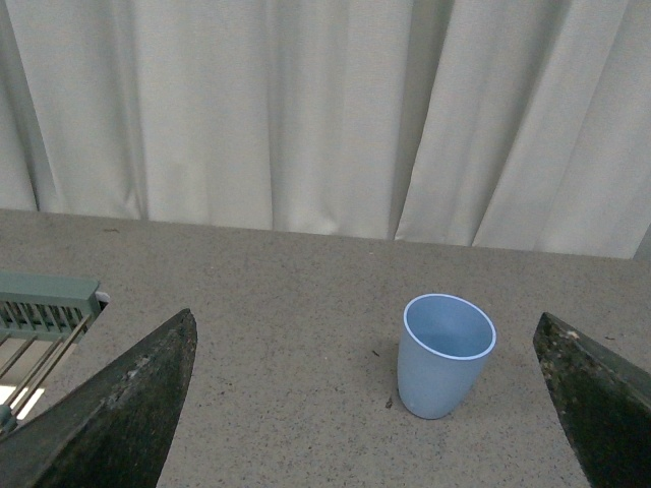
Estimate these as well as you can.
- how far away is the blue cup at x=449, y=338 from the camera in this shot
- 0.399m.
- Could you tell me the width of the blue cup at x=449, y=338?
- 0.071m.
